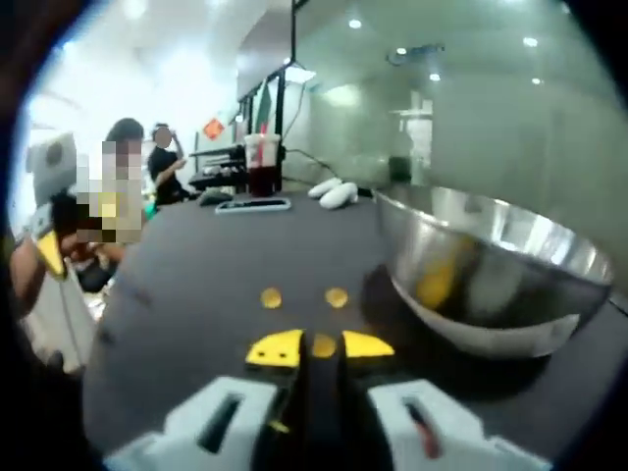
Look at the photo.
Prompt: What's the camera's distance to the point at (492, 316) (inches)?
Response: 2.1 inches.

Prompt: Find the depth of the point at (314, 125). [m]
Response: 1.019 metres.

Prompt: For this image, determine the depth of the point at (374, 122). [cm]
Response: 67.9 centimetres.

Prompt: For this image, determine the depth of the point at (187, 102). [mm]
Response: 2443 millimetres.

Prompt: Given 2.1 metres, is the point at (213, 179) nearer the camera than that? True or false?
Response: True.

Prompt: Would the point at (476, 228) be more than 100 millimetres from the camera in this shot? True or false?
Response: True.

